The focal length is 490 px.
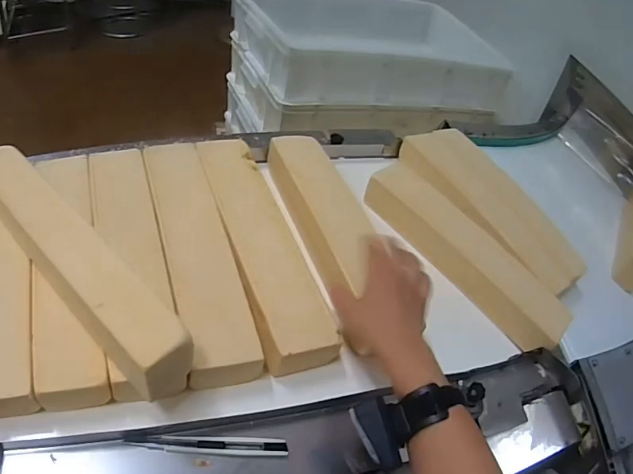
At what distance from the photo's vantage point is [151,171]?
638 mm

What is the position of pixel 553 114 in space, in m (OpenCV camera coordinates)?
(0.716, -0.376, 1.300)

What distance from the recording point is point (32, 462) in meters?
0.38

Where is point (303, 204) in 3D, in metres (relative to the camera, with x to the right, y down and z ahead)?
(-0.018, -0.045, 0.672)

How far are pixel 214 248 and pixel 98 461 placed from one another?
0.904ft

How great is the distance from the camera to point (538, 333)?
0.62 m

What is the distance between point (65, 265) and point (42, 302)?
97mm

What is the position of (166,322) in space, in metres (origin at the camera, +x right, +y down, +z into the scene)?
(-0.124, 0.071, 0.387)

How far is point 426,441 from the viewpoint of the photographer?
1.336 feet

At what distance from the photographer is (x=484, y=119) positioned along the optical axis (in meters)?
1.40

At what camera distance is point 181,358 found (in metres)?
0.40

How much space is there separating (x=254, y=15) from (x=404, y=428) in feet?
3.15

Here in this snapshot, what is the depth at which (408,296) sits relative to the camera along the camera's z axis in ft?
1.68

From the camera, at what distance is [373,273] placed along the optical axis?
1.754 feet

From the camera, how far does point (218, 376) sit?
0.48 metres
